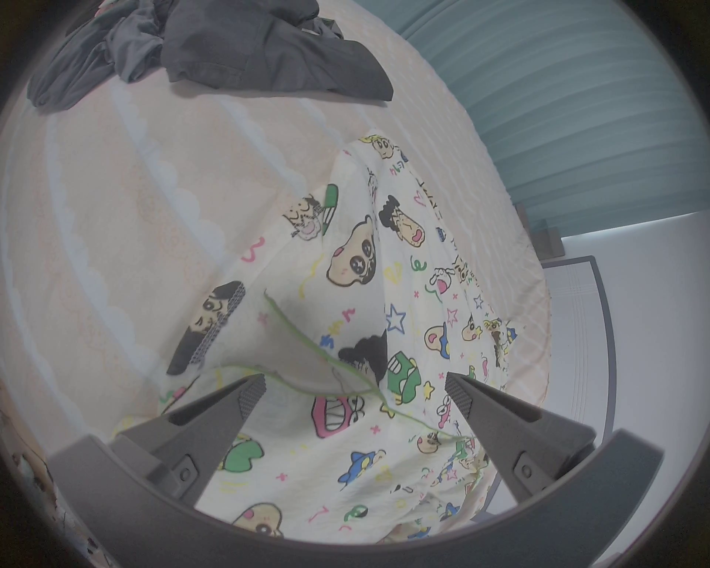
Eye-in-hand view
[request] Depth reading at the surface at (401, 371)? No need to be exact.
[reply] about 167 millimetres
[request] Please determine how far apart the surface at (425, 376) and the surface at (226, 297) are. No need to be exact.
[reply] about 198 millimetres
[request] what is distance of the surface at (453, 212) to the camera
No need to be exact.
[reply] about 292 millimetres
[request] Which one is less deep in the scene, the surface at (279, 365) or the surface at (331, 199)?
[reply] the surface at (279, 365)
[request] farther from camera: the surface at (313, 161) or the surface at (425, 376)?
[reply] the surface at (425, 376)
